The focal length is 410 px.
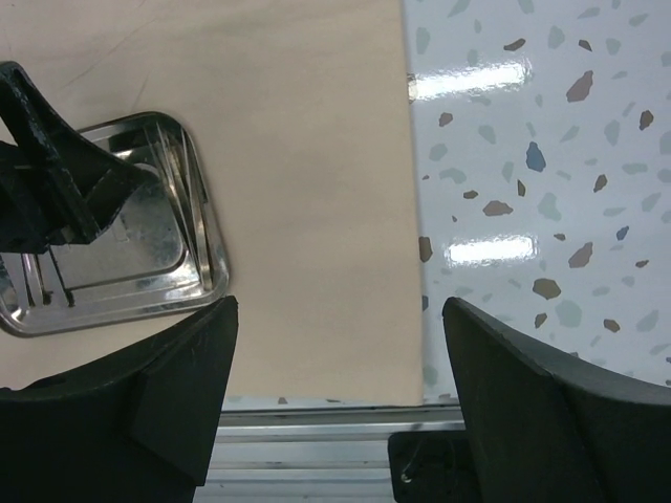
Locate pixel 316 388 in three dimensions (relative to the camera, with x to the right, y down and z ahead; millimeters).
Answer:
(-24, 114, 360)

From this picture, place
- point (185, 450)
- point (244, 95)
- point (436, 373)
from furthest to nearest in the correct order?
point (436, 373) → point (244, 95) → point (185, 450)

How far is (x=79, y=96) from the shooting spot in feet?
1.080

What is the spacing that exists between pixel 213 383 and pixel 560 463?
91 mm

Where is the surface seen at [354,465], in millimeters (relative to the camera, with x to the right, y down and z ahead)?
(10, 191, 377)

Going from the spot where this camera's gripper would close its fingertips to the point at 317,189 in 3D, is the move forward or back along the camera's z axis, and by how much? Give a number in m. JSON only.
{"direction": "forward", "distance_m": 0.171}

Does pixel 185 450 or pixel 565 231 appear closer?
pixel 185 450

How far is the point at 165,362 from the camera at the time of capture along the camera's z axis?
0.088 meters

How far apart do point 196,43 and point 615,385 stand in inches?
13.30

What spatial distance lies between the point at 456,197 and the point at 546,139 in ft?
0.241

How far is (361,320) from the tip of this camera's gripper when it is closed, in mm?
193

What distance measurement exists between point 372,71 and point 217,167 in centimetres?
13.9

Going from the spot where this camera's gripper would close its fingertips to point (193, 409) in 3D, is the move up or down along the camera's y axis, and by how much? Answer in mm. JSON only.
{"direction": "down", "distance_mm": 21}

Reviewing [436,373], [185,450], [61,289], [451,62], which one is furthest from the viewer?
[61,289]

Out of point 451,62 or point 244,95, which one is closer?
point 451,62

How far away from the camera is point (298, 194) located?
32.3 centimetres

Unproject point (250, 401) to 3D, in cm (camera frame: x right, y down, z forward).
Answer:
(-8.6, 13.2, 37.8)

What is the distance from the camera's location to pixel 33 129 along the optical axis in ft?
0.703

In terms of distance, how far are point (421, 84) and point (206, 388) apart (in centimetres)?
25.9

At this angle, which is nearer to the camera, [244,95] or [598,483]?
[598,483]

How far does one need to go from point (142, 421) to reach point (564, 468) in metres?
0.077

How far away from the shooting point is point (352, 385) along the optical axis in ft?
1.152

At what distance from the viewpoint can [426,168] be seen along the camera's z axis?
12.11 inches

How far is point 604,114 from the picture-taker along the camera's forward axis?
0.282m

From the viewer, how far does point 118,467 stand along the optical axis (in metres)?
0.071

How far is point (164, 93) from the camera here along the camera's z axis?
1.047 ft

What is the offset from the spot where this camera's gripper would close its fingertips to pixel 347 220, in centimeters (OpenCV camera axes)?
(0.4, -4.7, 17.3)
